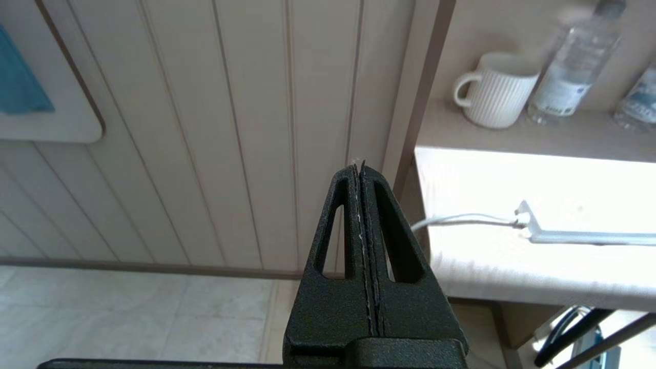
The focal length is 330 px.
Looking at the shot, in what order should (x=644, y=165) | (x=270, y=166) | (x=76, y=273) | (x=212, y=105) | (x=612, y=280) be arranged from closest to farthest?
1. (x=612, y=280)
2. (x=644, y=165)
3. (x=212, y=105)
4. (x=270, y=166)
5. (x=76, y=273)

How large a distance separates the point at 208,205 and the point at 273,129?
308mm

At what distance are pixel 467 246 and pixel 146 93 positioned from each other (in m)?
0.623

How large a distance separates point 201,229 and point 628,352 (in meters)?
1.325

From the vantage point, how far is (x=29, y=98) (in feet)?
2.034

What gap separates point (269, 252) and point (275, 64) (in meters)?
0.594

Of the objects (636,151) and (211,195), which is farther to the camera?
(211,195)

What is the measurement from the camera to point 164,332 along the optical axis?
0.953 meters

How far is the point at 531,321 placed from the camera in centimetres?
88.8

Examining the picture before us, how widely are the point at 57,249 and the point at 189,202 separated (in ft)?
1.785

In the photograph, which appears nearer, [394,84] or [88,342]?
[394,84]

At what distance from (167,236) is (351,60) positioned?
2.379ft

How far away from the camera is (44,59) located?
1.908 ft

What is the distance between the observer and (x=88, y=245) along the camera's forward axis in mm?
1000

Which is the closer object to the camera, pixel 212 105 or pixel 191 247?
pixel 212 105

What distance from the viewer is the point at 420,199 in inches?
17.09

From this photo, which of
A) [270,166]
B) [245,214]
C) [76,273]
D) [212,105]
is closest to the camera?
[212,105]

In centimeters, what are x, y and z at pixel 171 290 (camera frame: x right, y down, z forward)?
(-48.9, 31.5, 103.6)

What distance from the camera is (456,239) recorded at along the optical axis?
382 mm

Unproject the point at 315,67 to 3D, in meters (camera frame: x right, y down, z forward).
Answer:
(-0.021, -0.219, 0.594)

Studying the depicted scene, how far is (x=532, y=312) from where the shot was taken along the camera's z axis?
35.07 inches

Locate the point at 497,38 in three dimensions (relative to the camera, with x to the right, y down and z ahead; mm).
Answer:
(270, -242, 521)

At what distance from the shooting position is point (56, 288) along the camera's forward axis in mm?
1038
